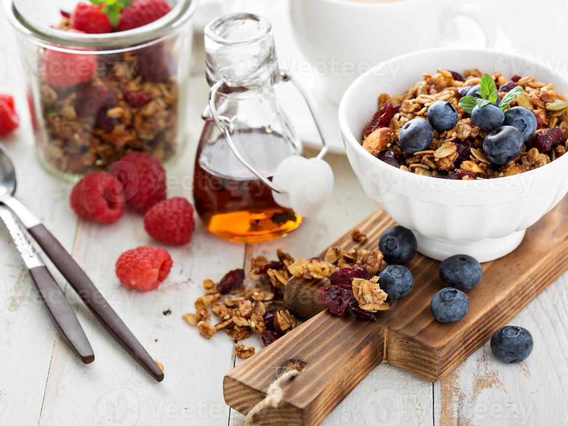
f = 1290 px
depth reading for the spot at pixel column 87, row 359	22.2 inches
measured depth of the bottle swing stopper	23.7 inches
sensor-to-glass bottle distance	24.5 inches
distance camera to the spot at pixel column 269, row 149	24.5 inches
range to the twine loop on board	20.4 inches
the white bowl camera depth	21.4 inches
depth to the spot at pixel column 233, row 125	24.3 inches
